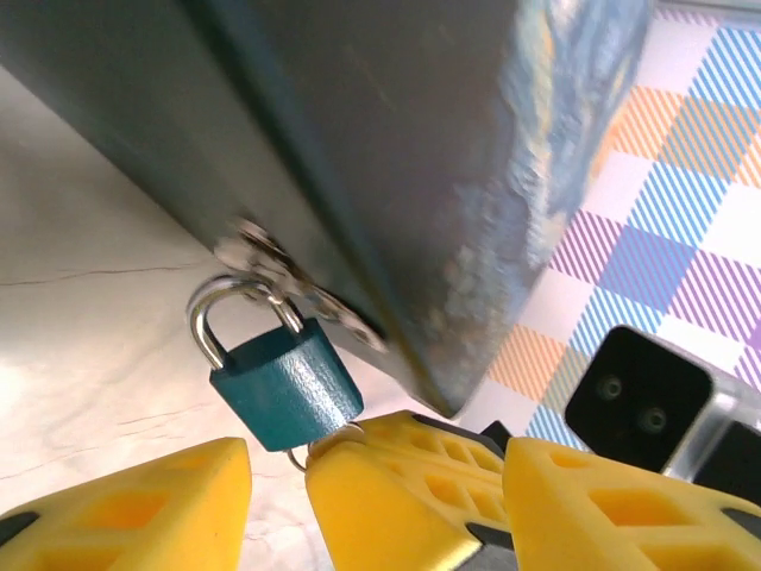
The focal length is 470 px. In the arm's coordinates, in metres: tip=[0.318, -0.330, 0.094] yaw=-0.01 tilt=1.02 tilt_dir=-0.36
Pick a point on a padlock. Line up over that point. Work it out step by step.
Padlock: at (287, 383)
Where the gripper would land: (139, 318)
Gap right in the image ≈ 0.000 m
Gap up in the image ≈ 0.012 m (measured in the arm's xy plane; from this camera angle, the point appears below the landing spot)
Image right, in the arm's axes = (cos(yaw), sin(yaw)) = (cos(-0.01), sin(-0.01)) = (1.000, -0.010)
Image up, in the arm's axes = (-sin(yaw), cos(yaw)) = (0.010, 1.000)
Move = gap right × image right + gap up × image up = 0.000 × (1.000, -0.010) + 0.012 × (0.010, 1.000) = (0.000, 0.012) m
Goal = tip + move = (0.318, -0.330) + (0.000, 0.012) = (0.318, -0.318) m
Distance to move = √(0.000² + 0.012²) = 0.012 m
Lined up before the move (within 0.02 m)? 0.012 < 0.02, so yes
